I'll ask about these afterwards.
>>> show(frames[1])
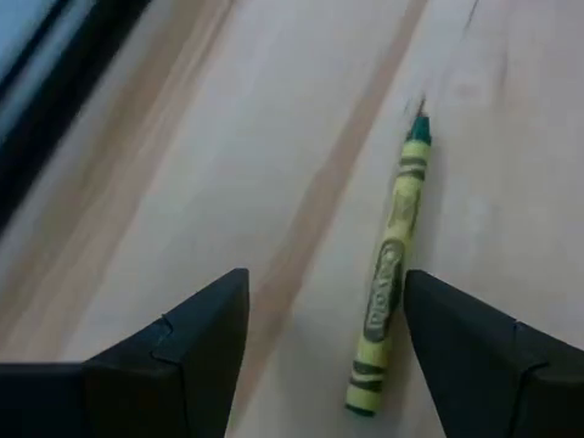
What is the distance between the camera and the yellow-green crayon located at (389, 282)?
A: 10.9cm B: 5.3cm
A: 10.9cm

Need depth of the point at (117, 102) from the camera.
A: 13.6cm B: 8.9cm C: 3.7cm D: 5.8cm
A: 13.6cm

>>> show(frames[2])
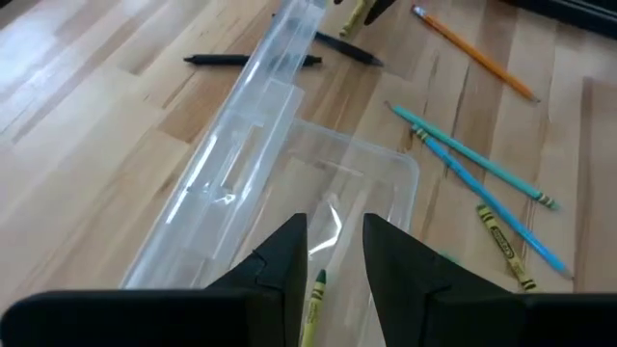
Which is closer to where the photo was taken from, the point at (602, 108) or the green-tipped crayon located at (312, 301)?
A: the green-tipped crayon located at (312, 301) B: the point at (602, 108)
A: the green-tipped crayon located at (312, 301)

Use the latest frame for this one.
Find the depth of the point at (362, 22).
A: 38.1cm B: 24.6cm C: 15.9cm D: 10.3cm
A: 38.1cm

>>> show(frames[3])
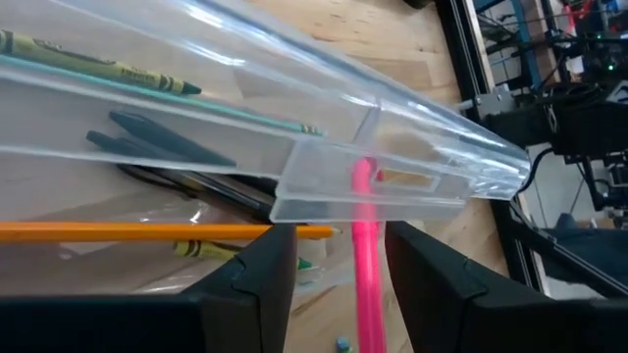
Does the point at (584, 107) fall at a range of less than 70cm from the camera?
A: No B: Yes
B: Yes

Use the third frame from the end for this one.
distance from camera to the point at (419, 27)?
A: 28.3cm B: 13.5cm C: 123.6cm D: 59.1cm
B: 13.5cm

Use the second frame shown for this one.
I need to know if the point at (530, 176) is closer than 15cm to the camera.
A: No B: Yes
A: No

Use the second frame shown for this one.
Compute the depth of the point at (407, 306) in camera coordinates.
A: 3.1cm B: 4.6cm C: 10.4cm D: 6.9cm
D: 6.9cm

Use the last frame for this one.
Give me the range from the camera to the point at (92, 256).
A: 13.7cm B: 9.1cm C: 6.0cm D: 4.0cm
A: 13.7cm

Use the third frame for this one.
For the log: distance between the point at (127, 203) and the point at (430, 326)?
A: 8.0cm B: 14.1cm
B: 14.1cm

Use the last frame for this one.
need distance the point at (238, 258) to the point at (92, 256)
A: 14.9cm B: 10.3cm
B: 10.3cm

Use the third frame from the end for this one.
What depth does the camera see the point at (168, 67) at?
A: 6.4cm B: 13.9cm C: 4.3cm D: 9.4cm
B: 13.9cm

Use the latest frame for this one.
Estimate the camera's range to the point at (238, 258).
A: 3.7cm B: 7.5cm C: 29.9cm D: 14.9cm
B: 7.5cm

